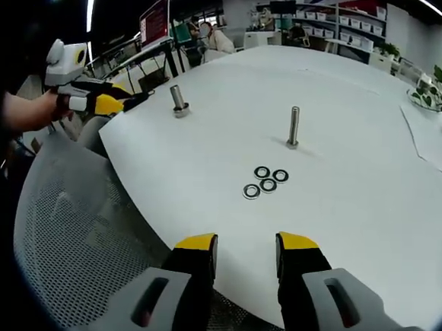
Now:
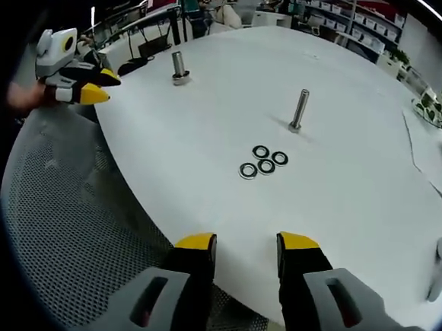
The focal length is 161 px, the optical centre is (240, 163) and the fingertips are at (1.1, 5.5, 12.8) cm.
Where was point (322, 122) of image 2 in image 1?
[318, 134]
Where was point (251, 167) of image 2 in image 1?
[254, 188]
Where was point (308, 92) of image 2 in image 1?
[298, 108]
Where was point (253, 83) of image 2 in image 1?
[249, 107]
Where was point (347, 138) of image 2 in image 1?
[345, 145]
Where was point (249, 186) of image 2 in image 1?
[252, 205]
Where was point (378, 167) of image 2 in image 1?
[380, 166]
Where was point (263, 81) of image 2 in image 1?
[258, 104]
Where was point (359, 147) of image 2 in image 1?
[358, 152]
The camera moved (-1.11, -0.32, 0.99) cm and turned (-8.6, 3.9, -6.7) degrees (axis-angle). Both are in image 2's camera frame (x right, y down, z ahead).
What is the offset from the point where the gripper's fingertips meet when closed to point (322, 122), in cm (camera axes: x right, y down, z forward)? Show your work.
Match in image 1: (318, 134)
Lens distortion: too large to triangulate
Estimated depth ≈ 22.0 cm
Right of the camera ≈ 12.7 cm
Down from the camera ≈ -6.5 cm
Offset = (right, down, depth) − fingertips = (12.7, -6.5, 22.0) − (1.1, 5.5, 12.8) = (11.6, -12.0, 9.2) cm
Would the fingertips close on that exact spot? no
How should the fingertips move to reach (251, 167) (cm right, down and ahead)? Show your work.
Match in image 1: (254, 188)
Lens distortion: small
Corrected for the turn = (254, 188) rotated by (8.6, -3.9, 6.7) degrees = (241, 164)
Parallax in x = 241 − 251 = -10 px
Pixels from centre = 241 − 240 = 1 px
Depth = (focal length × move right − pixels from centre × move ahead) / parallax = (161 × (-1.11) − 1 × 0.99) / (-10) = (-178.71 − 0.99) / (-10) = -179.7 / (-10) = 18.0 cm
Right of the camera = (x − centre x) × depth / focal length = (251 − 240) × 18.0 / 161 = 1.2 cm
Down from the camera = (y − centre y) × depth / focal length = (167 − 163) × 18.0 / 161 = 0.4 cm
Offset = (right, down, depth) − fingertips = (1.2, 0.4, 18.0) − (1.1, 5.5, 12.8) = (0.1, -5.1, 5.2) cm
Would the fingertips close on that exact spot? no
